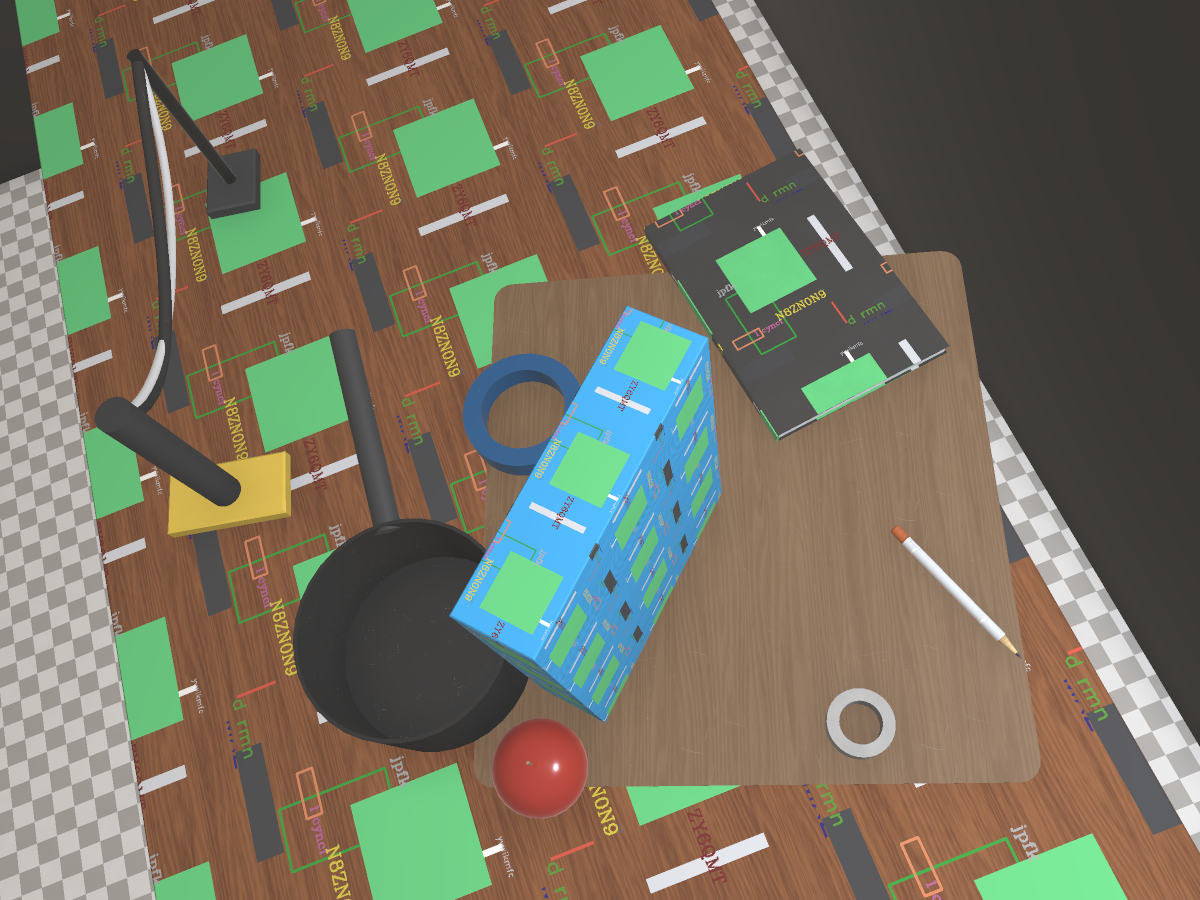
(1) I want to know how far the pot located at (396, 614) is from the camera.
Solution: 33.2 inches
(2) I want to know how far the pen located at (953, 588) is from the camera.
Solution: 30.8 inches
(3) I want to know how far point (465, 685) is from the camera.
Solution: 32.0 inches
